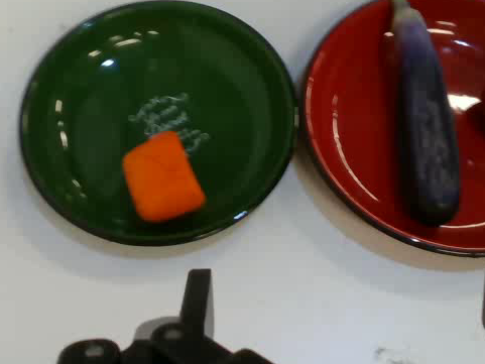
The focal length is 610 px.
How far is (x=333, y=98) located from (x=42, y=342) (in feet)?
0.995

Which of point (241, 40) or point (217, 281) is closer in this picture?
point (217, 281)

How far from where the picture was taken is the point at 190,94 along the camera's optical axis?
0.528 meters

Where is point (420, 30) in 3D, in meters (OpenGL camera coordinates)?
(0.149, 0.127, -0.518)

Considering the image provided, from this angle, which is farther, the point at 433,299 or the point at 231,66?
the point at 231,66

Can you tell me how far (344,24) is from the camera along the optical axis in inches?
20.70

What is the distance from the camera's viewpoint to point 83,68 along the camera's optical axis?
1.713 feet

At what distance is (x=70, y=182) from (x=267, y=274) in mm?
171

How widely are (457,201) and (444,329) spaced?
0.095 meters

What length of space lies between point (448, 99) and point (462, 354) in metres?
0.197

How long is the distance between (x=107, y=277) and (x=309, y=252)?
0.517 feet

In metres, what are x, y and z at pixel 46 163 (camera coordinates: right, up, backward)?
(-0.154, 0.014, -0.479)

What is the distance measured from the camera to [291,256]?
0.479 metres

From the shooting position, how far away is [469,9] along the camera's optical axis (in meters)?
0.550

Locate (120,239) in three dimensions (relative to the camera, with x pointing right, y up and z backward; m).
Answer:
(-0.091, -0.043, -0.452)

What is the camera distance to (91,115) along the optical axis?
514mm

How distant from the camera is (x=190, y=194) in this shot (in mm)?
450

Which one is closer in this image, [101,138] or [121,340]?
[121,340]

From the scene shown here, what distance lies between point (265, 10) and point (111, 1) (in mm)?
145

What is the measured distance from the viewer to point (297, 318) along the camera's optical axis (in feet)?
1.505

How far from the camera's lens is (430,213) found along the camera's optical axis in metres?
0.467
